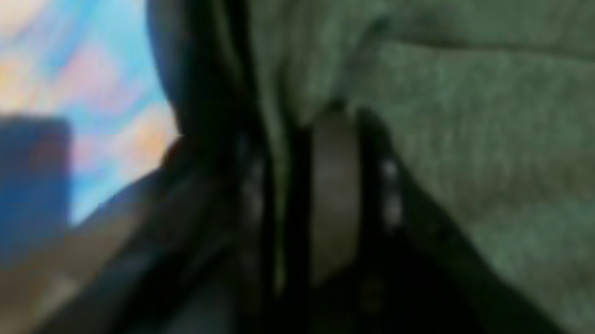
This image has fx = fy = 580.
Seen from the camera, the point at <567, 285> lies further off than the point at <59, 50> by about two centimetres.
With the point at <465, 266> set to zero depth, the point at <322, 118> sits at two centimetres.
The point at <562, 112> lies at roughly thirteen centimetres from the camera.
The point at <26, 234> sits eleven centimetres from the camera.
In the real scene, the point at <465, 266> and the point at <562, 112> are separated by six centimetres, point to point.
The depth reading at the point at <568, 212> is thirteen centimetres.
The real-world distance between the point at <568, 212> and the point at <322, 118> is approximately six centimetres.
